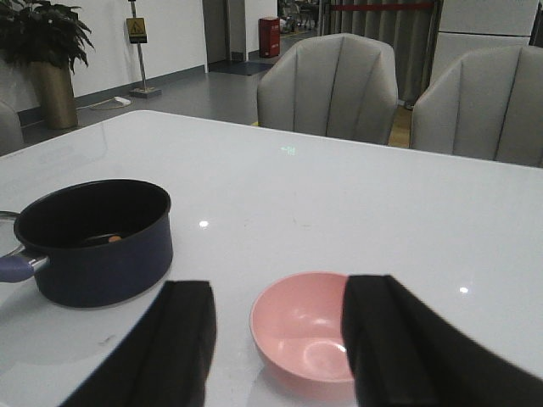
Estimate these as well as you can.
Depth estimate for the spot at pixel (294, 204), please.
Approx. 68.8 centimeters.

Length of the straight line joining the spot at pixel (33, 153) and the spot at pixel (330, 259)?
Approx. 69.5 centimeters.

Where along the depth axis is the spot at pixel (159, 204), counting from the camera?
Approx. 54.7 centimeters.

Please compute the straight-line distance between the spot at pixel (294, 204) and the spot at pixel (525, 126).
Approx. 84.7 centimeters.

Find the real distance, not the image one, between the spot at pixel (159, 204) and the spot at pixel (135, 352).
Approx. 48.0 centimeters.

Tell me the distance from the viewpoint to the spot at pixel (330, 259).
Approx. 55.4 centimeters.

